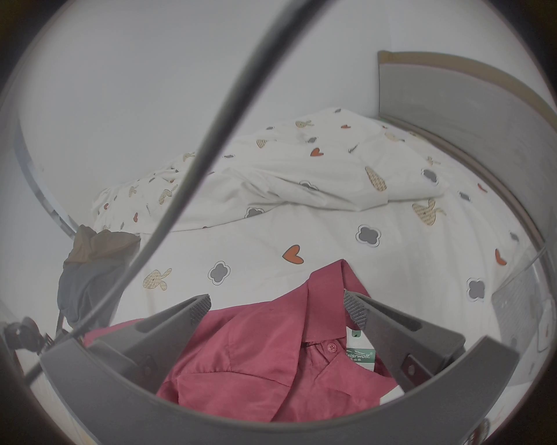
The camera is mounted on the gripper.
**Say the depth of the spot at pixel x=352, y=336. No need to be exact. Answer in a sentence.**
The depth is 15 cm.

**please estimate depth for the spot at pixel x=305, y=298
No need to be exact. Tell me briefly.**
Maybe 17 cm.

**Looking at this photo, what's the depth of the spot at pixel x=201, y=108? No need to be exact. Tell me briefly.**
Estimated at 58 cm.

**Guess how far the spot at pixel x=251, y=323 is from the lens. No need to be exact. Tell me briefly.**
16 cm or so.

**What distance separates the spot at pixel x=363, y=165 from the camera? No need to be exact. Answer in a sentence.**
The camera is 27 cm from the spot at pixel x=363, y=165.

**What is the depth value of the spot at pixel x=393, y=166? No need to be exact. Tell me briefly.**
Somewhere near 26 cm.

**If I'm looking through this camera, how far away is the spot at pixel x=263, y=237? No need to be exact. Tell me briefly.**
Approximately 30 cm.

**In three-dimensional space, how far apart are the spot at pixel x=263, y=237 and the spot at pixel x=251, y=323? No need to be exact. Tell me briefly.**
Around 17 cm, point to point.

